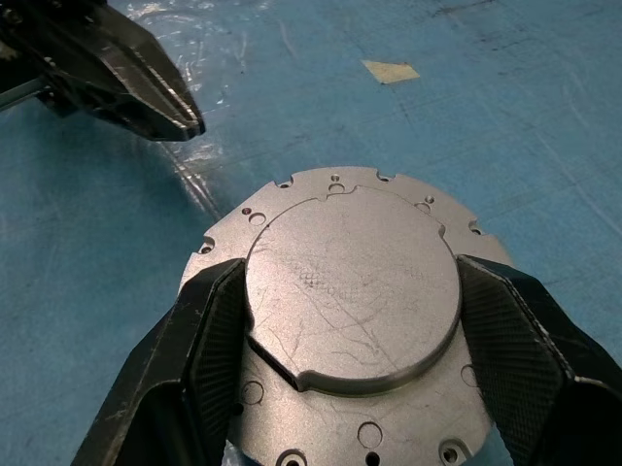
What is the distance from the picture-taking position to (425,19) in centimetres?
24.3

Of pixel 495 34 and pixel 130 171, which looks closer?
pixel 130 171

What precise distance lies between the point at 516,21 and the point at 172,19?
224 mm

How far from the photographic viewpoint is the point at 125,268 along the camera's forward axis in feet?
0.496

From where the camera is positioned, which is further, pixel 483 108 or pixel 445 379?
pixel 483 108

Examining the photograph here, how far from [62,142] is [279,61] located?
0.413ft

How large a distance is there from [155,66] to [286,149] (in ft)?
0.258

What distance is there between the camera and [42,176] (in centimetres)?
18.0

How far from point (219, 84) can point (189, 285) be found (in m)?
0.167

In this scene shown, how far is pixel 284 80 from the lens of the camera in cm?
21.6

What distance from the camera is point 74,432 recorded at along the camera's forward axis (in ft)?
0.389

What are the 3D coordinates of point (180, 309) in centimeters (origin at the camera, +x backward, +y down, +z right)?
(-7.4, 1.4, -2.5)

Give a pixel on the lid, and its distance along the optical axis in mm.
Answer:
(353,301), 91 mm

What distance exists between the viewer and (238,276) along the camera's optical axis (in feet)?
0.305

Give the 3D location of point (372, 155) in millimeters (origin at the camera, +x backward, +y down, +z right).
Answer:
(-182, -39, 31)

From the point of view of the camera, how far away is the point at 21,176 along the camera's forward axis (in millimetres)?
180

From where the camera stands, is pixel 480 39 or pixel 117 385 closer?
pixel 117 385

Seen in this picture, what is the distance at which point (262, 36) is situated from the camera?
24.1 cm
